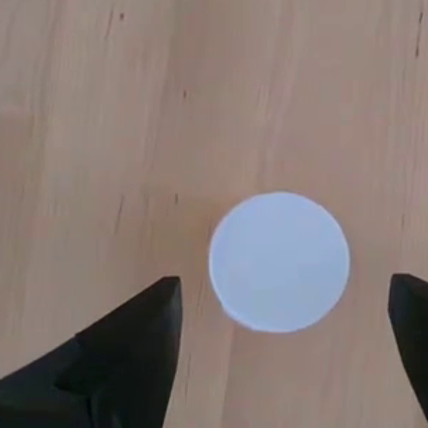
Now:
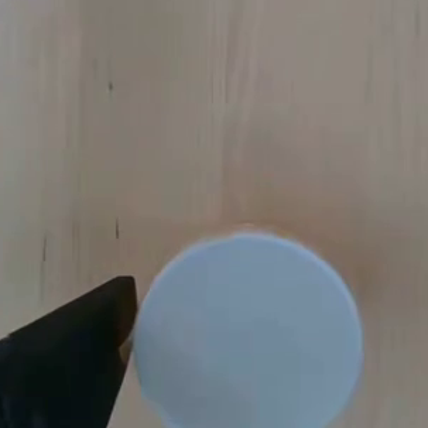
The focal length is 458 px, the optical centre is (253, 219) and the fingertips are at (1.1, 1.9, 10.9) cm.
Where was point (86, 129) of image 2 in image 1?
[164, 122]
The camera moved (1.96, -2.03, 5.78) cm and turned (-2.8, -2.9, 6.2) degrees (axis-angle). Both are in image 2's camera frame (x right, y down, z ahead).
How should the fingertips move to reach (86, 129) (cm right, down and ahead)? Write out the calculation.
In image 1: (164, 122)
Lens distortion: small
With the camera's turn undone = (164, 122) rotated by (2.8, 2.9, -6.2) degrees = (176, 108)
Parallax in x = 176 − 86 = 90 px
Pixels from centre = 176 − 253 = -77 px
Depth = (focal length × move right − pixels from centre × move ahead) ÷ parallax = (458 × 1.96 − (-77) × 5.78) ÷ 90 = (897.68 − (-445.06)) ÷ 90 = 1342.74 ÷ 90 = 14.9 cm
Right of the camera = (x − centre x) × depth ÷ focal length = (86 − 253) × 14.9 ÷ 458 = -5.4 cm
Down from the camera = (y − centre y) × depth ÷ focal length = (129 − 219) × 14.9 ÷ 458 = -2.9 cm
From the fingertips = (right, down, depth) − fingertips = (-5.4, -2.9, 14.9) − (1.1, 1.9, 10.9) = (-6.5, -4.8, 4.0) cm
Between the fingers? no
